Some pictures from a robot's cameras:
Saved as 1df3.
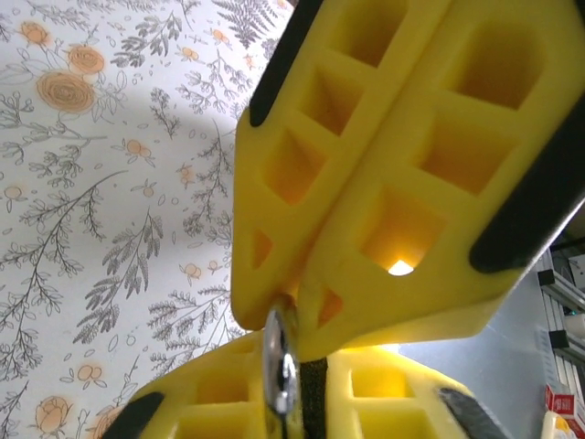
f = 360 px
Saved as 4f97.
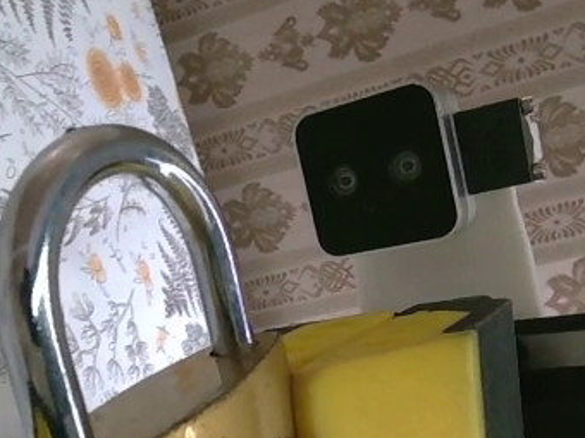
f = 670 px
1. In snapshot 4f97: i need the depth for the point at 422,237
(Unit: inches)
7.2in
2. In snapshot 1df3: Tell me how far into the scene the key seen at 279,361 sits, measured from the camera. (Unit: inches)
2.3in
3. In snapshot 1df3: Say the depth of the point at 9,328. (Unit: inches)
8.4in
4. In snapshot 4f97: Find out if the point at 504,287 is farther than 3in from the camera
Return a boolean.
True
